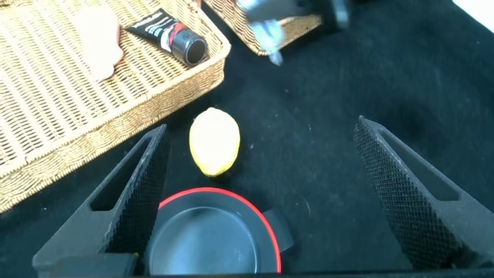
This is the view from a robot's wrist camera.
The true width of the lemon at pixel [214, 142] is 6.7 cm.
From the camera's viewpoint, the closer of the pot at pixel [208, 239] and the black tube at pixel [171, 35] is the pot.
The direct distance between the black tube at pixel [171, 35] and the pot at pixel [208, 239] works out to 28.2 cm.
Seen from the camera, the lemon at pixel [214, 142] lies at a depth of 29.9 cm.
